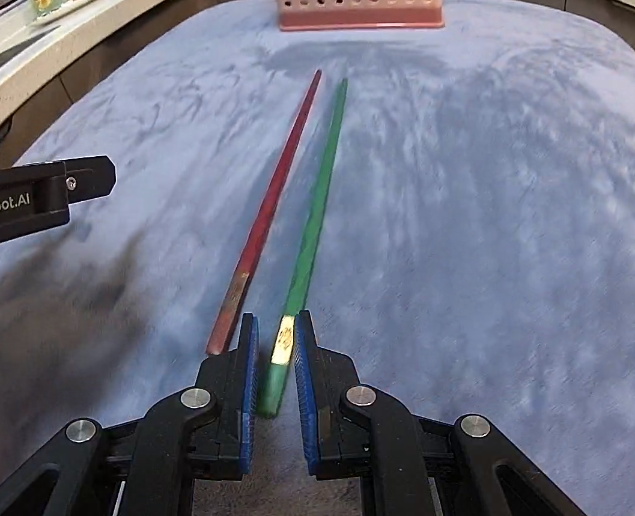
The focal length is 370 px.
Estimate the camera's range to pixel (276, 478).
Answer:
11.1 cm
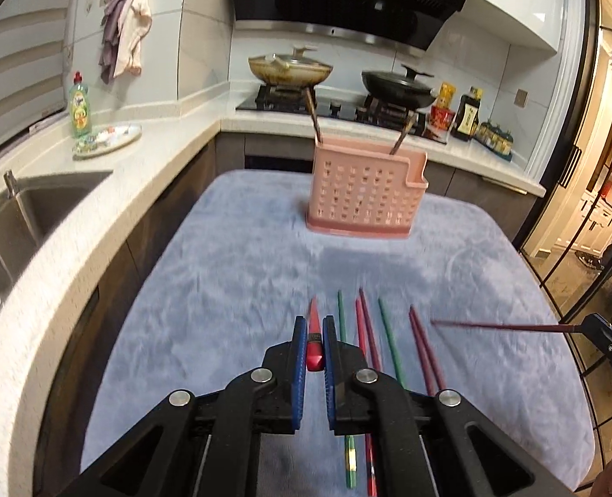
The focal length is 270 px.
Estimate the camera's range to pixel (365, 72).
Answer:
85.4 cm
